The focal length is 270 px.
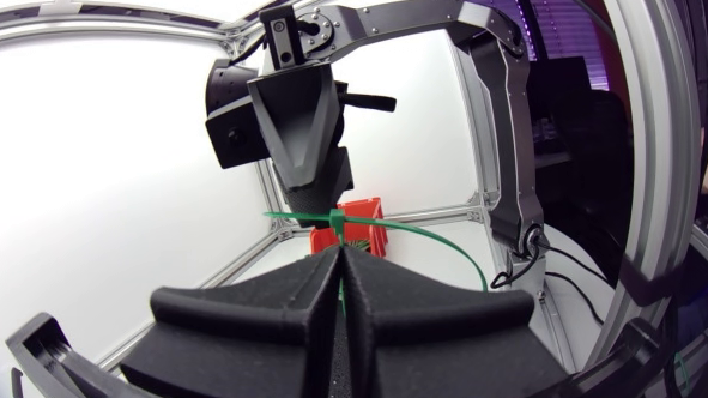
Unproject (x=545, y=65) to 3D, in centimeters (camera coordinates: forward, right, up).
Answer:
(150.1, 148.3, 97.2)

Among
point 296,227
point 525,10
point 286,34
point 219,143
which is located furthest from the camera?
point 525,10

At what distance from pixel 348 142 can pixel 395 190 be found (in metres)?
0.210

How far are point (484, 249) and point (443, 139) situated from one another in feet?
1.096

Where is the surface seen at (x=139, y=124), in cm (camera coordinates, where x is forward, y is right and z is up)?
(50.5, -53.6, 17.8)

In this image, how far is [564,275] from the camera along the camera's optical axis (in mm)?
374

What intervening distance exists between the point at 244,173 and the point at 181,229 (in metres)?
0.325

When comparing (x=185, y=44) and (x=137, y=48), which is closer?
(x=137, y=48)

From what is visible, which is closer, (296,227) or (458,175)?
(458,175)

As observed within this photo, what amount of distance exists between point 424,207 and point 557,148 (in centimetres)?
97.9

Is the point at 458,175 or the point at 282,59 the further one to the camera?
the point at 458,175

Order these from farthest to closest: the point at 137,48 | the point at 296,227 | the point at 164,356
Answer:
the point at 296,227 → the point at 137,48 → the point at 164,356

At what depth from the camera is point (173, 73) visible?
1.961ft

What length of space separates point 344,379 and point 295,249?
0.568m

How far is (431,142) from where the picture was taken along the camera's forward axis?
2.458 feet

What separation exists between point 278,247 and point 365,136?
1.554 ft

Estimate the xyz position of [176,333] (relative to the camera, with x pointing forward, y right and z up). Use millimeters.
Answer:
(35, -29, -24)

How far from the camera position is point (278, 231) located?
0.948m

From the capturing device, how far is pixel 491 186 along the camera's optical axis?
0.700 m

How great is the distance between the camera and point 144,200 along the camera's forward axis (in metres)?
0.516

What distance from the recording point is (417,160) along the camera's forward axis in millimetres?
780

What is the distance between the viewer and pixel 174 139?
0.613 metres

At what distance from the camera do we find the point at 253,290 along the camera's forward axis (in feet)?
0.167
